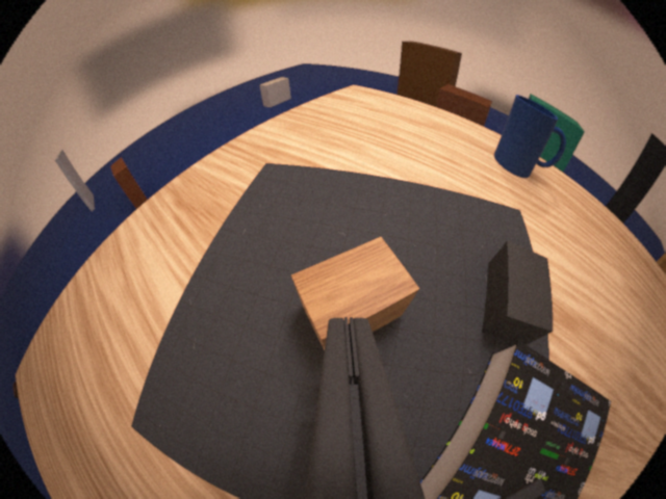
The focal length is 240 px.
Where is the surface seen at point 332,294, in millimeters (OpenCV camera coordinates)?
(0, 25, 130)

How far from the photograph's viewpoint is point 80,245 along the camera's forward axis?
140.4 centimetres

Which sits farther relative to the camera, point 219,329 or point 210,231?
point 210,231

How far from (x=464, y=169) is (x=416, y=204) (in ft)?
0.384

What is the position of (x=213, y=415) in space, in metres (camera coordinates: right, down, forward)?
(-0.085, 0.119, 0.125)

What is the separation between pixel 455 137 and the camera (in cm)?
33.1

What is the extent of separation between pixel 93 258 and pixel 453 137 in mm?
587

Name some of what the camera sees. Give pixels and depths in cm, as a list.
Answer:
- block (356,287): 13.2 cm
- mug (527,137): 22.5 cm

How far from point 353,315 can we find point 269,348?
7.6cm

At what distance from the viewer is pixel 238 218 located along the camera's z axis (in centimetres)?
23.1

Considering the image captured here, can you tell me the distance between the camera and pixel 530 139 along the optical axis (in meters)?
0.223

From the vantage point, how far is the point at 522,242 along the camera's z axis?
0.666 ft

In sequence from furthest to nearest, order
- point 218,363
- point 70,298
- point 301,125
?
point 301,125, point 70,298, point 218,363

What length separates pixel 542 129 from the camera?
0.201 meters

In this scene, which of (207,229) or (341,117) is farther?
(341,117)

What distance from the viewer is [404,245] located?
0.205 meters

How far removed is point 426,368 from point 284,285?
0.413ft

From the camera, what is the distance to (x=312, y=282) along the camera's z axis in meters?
0.135
